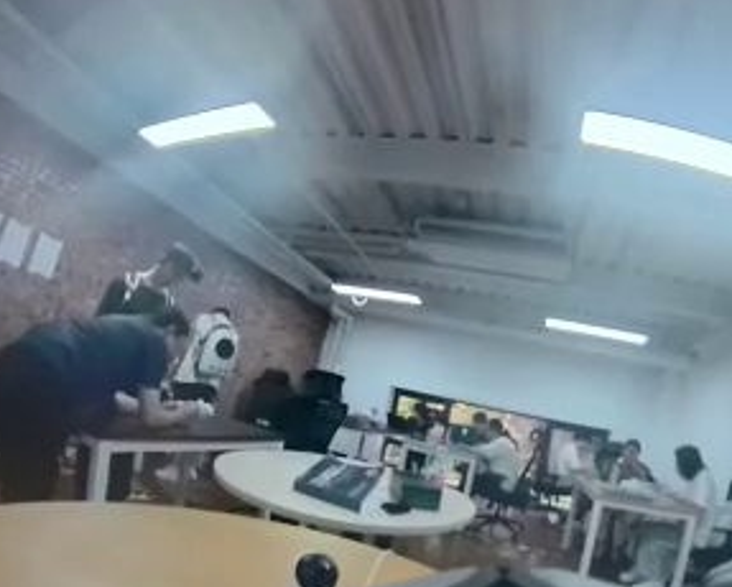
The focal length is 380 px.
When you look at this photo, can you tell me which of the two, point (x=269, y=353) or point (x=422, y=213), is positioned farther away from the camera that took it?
Point (x=269, y=353)
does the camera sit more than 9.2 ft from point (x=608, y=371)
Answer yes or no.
Yes
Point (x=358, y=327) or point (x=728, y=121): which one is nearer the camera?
Point (x=728, y=121)
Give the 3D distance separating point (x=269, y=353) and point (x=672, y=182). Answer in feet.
~15.3 ft
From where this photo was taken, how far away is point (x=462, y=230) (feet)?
~11.2 ft
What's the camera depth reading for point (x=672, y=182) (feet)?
~6.6 ft
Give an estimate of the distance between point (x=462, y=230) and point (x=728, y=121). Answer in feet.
~7.3 ft
